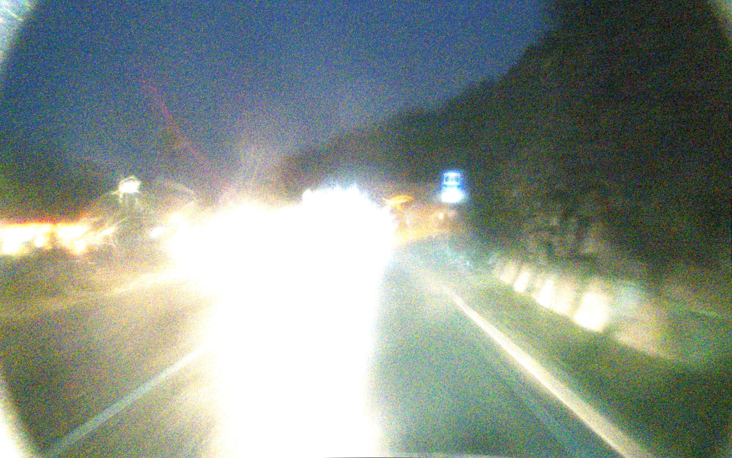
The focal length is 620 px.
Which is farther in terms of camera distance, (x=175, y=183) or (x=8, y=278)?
(x=175, y=183)

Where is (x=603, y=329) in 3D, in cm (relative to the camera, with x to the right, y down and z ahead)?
(312, 133, 828)

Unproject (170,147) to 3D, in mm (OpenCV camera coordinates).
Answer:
(-7046, -2608, 21590)

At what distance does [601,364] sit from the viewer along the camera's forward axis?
6.41 m

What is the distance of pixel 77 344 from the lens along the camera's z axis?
25.7 ft

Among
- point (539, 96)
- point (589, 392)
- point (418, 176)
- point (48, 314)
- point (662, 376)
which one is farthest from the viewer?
point (418, 176)

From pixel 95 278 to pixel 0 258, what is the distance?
4191cm

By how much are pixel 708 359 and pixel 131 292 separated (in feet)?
37.7

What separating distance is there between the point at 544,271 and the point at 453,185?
13.9 m

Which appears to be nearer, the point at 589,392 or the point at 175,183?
the point at 589,392

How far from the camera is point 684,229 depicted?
23.1 ft

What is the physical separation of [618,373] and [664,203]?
2.70 m

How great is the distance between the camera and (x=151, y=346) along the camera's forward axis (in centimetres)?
777

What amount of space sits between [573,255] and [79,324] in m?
8.20

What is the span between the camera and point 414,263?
2566cm

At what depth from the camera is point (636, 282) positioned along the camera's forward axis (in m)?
8.31

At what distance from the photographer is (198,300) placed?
12.5 m

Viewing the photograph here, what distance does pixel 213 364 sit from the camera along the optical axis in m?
6.86

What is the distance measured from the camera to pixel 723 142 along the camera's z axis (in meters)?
6.69

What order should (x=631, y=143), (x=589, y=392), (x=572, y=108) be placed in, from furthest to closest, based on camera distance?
(x=572, y=108) → (x=631, y=143) → (x=589, y=392)

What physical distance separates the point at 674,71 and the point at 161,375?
7686 millimetres

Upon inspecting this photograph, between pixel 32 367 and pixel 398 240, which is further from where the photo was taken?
pixel 398 240

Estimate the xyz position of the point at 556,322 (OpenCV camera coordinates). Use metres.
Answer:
(2.74, 1.37, 9.14)
